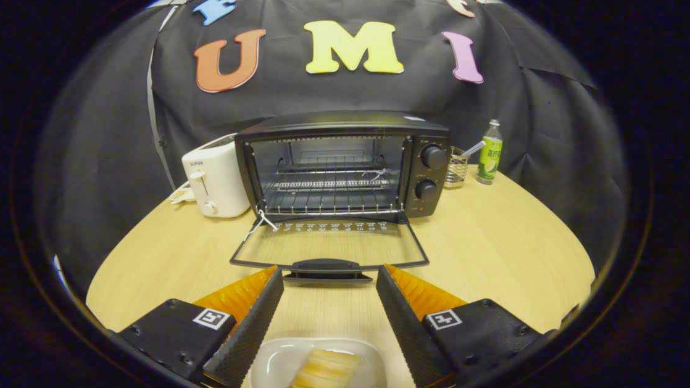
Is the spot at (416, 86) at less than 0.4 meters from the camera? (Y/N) N
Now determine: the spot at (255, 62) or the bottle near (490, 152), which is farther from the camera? spot at (255, 62)
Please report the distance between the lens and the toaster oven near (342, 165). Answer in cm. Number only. 48.4
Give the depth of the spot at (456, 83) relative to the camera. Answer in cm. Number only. 56.6
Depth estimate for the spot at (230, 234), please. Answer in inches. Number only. 12.7
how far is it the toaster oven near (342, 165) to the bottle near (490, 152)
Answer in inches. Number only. 15.9
